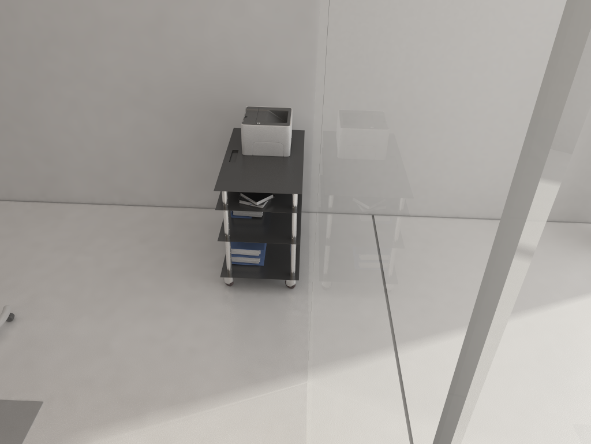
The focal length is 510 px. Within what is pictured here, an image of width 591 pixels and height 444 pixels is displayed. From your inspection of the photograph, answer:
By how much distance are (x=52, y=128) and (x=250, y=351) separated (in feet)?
8.42

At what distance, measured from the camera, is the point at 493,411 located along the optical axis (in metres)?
0.18

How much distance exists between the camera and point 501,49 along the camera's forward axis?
0.19m

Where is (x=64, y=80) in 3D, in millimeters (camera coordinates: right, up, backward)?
(-1817, 1116, -4033)

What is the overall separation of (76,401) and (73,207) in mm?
2175

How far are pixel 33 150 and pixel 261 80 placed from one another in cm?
208

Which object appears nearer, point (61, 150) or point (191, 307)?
point (191, 307)

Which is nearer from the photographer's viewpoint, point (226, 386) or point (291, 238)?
point (226, 386)

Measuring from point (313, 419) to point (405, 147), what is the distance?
1.72 m

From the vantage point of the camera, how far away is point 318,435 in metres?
1.46

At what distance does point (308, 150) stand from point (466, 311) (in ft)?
13.6

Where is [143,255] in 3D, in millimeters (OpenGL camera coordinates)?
(-1210, -269, -4073)

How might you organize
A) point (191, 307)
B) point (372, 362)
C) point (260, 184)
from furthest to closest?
point (191, 307) → point (260, 184) → point (372, 362)

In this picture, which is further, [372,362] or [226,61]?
[226,61]

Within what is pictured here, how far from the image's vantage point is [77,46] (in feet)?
12.7

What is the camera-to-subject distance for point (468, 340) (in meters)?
0.22

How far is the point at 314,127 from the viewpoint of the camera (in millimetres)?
3710

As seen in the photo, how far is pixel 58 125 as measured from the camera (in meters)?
4.26

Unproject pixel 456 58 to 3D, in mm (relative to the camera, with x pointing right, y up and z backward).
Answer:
(78, 79, -248)

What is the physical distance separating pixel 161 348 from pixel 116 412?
1.64 ft

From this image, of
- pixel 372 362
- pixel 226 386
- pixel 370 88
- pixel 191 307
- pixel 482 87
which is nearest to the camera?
pixel 482 87

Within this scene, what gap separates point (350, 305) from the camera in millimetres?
709

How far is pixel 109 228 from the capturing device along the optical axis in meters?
4.37
